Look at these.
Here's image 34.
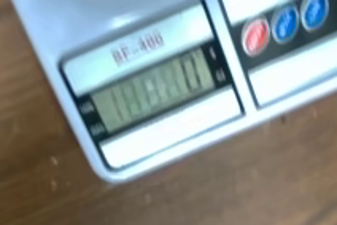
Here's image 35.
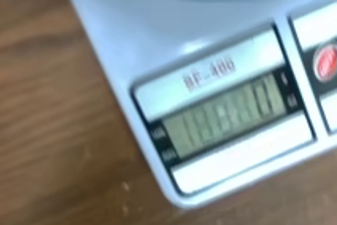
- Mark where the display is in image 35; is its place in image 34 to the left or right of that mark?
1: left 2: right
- 1
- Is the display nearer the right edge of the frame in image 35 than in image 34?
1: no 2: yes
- 2
